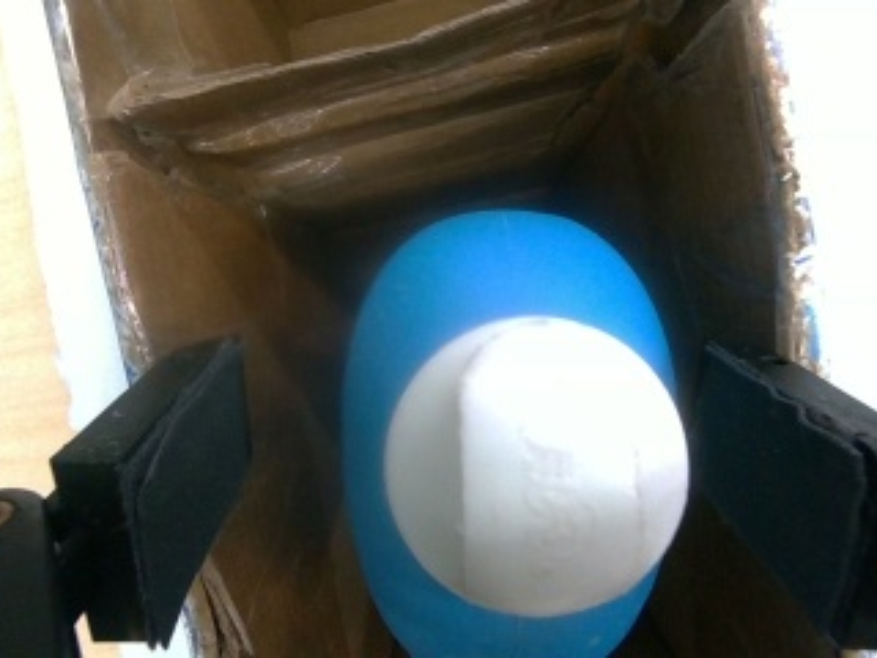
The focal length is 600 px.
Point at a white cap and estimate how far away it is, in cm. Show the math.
Pixel: (535, 459)
Opposite edges: (387, 467), (686, 467)
Apparent size = 686 - 387 = 299 px
Actual size ≈ 2.9 cm
Distance from the camera = focal length * actual size / apparent size = 600 * 2.9 / 299 = 5.8 cm
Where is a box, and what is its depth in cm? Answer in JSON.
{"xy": [294, 132], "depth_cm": 12.9}
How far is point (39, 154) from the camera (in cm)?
27.7
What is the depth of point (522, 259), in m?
0.085
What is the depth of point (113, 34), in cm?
10.5
